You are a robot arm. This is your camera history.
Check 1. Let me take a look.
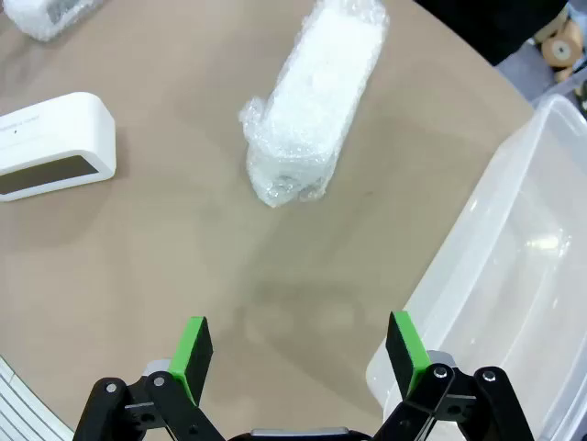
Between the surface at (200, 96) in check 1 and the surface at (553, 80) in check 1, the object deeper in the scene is the surface at (553, 80) in check 1.
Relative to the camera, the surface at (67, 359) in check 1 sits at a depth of 23 centimetres.
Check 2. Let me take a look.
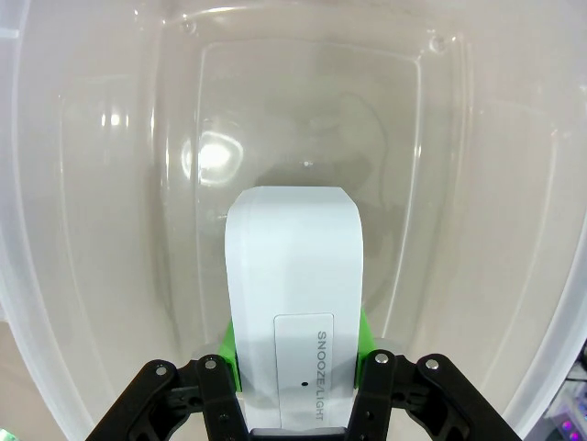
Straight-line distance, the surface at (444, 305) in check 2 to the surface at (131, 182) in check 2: 20 centimetres.
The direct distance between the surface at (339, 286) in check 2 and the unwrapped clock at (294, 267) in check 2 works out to 2 centimetres.
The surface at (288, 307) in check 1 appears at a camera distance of 26 centimetres.
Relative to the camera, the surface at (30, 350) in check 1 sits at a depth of 22 centimetres.
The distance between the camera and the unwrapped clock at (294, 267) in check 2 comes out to 11 centimetres.
